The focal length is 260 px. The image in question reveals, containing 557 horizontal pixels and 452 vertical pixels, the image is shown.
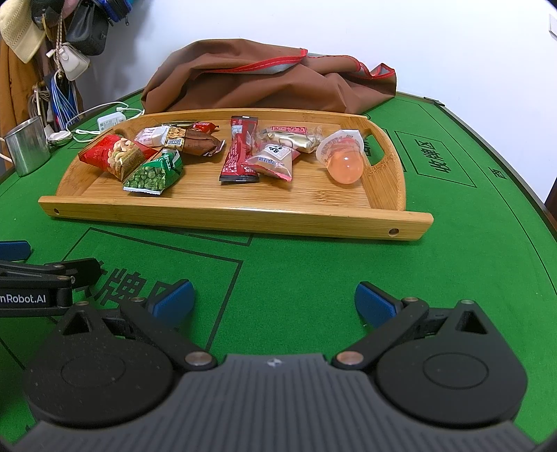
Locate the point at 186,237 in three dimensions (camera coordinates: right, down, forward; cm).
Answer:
(-6.9, 1.2, 19.6)

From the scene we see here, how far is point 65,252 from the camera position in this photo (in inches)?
6.98

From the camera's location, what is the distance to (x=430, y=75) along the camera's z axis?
620 millimetres

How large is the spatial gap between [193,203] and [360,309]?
0.133 meters

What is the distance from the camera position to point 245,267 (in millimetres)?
174

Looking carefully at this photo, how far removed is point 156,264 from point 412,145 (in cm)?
38.1

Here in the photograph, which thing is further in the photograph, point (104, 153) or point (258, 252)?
point (104, 153)

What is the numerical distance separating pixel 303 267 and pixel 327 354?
0.064m

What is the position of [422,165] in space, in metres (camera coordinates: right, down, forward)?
(0.198, -0.075, 0.302)

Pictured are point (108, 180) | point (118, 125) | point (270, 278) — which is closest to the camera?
point (270, 278)

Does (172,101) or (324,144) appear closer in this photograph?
(324,144)

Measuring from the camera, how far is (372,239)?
194 millimetres

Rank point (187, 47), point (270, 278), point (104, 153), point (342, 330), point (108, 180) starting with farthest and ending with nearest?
point (187, 47)
point (108, 180)
point (104, 153)
point (270, 278)
point (342, 330)

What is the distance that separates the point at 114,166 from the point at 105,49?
101.7cm

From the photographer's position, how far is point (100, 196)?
0.737 feet

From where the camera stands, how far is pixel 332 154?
0.749ft

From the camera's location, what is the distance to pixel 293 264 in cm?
17.7

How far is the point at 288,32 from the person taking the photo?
25.61 inches

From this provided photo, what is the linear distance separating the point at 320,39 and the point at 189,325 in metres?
0.825

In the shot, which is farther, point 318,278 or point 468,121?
point 468,121

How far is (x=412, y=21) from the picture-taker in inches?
20.70

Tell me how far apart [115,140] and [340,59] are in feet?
1.418

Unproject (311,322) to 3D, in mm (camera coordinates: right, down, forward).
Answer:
(22, 59, 143)
